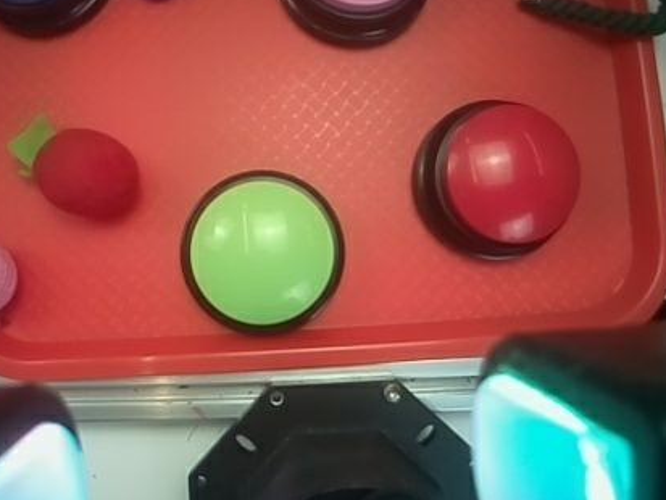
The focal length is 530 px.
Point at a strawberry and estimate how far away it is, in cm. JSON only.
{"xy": [89, 171], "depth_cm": 26.9}
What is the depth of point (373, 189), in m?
0.305
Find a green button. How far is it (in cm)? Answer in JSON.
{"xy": [265, 249], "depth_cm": 26.6}
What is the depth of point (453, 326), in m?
0.298
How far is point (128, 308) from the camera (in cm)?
29.9
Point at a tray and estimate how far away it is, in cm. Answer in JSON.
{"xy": [283, 94], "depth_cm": 30.9}
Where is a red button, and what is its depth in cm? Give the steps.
Location: (499, 175)
Edge pixels: (508, 104), (508, 247)
Apparent size = 247 - 104 = 143 px
Actual size ~ 7.4 cm
Distance from the camera = focal length * actual size / apparent size = 530 * 7.4 / 143 = 27.4 cm
